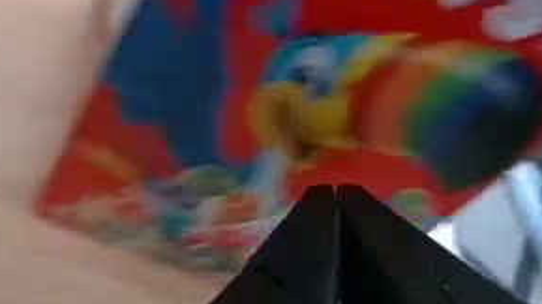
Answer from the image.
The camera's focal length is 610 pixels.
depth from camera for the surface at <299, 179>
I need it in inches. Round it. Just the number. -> 5
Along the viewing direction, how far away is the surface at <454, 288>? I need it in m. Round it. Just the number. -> 0.07
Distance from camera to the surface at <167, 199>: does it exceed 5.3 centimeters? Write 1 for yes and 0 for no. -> 1
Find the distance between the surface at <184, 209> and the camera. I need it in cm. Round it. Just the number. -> 13
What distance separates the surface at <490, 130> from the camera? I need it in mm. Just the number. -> 114
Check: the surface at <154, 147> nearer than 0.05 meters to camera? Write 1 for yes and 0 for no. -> 0
